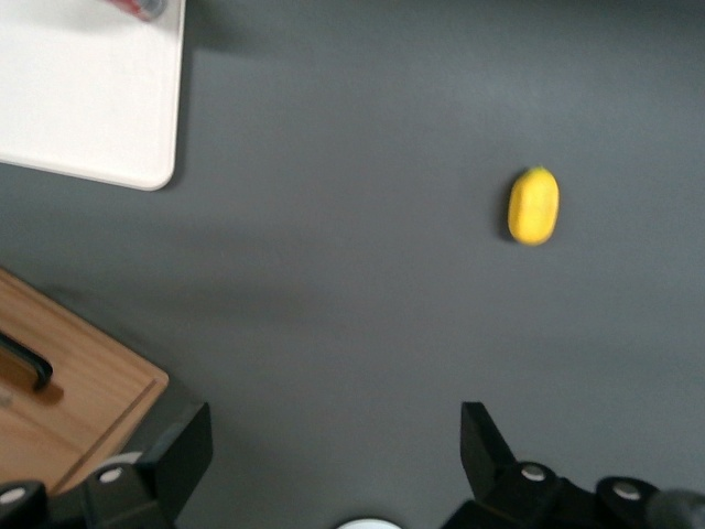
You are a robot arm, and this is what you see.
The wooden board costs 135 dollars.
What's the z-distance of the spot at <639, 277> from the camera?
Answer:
535 millimetres
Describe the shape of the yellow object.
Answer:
rounded and oblong
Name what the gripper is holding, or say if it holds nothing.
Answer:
nothing
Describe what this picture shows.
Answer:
A yellow oblong object lies on a plain grey surface, with a white tray-like item, a wooden item with a black handle and black gripper parts around the edges.
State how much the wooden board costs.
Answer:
The wooden board costs 135 dollars.
